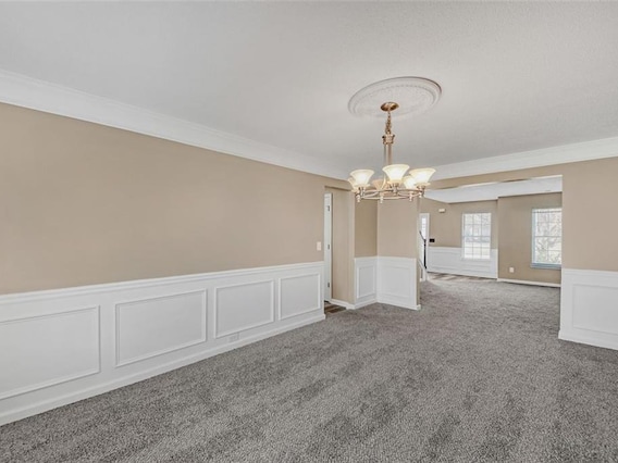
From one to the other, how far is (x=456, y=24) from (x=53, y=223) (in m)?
3.09

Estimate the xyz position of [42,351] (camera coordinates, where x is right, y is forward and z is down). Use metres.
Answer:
(-2.08, 2.14, 0.94)

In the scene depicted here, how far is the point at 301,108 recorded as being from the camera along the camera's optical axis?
2544 millimetres

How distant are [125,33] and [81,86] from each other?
943 mm

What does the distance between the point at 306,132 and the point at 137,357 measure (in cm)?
284

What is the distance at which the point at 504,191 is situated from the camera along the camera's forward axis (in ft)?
23.4

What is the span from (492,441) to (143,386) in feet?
9.12

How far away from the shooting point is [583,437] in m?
1.92

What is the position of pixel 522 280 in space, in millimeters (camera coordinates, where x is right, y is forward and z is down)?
(5713, 7611, 1327)

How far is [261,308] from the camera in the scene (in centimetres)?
365

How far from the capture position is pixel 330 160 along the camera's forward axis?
434cm

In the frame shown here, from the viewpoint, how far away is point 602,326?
11.6 feet

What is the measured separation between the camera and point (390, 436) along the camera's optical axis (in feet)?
6.22

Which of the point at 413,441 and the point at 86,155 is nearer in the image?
the point at 413,441

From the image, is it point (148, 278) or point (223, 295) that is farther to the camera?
point (223, 295)

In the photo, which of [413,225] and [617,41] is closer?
[617,41]

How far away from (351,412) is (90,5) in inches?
118

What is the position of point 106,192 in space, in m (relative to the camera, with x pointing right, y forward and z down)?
(-1.79, 2.43, -0.34)

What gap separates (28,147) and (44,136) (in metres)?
0.13

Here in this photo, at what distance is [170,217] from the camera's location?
283 centimetres

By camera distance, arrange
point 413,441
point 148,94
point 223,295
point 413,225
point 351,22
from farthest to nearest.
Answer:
1. point 413,225
2. point 223,295
3. point 148,94
4. point 413,441
5. point 351,22

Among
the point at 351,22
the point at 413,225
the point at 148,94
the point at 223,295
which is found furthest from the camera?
the point at 413,225

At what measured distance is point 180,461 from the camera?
1.67m
